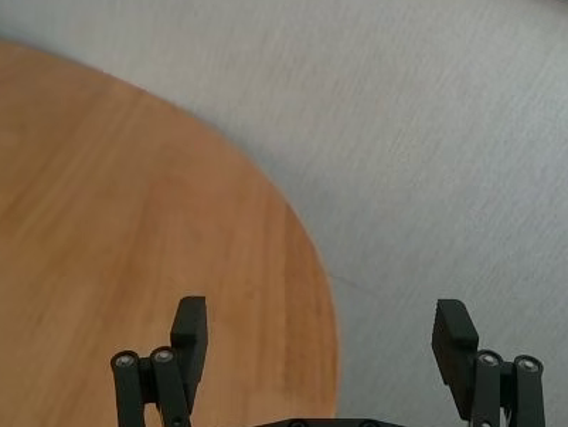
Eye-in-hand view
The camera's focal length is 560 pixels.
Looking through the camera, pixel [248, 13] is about 520 millimeters away.
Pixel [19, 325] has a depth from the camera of 304 millimeters.
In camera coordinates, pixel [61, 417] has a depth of 272 millimeters.
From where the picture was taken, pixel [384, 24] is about 492 millimeters away.
